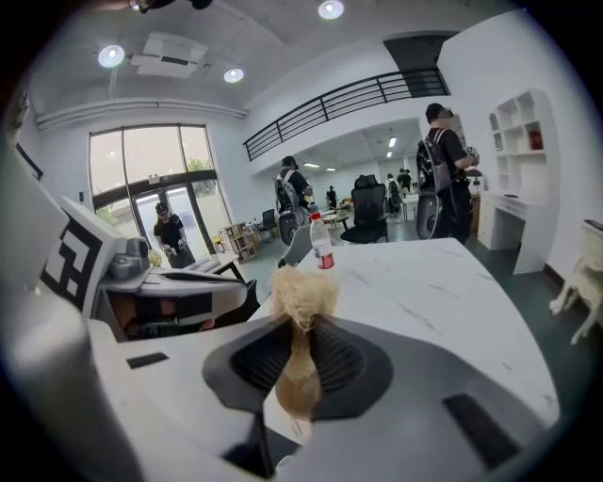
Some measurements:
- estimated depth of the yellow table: Yellow table not visible.
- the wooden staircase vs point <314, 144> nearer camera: No wooden staircase in this image.
- point <212, 215> distance from point <259, 243>: 1.69 m.
- straight-line distance point <193, 158> to point <356, 311>: 5.04 m.
- bottle in view: YES.
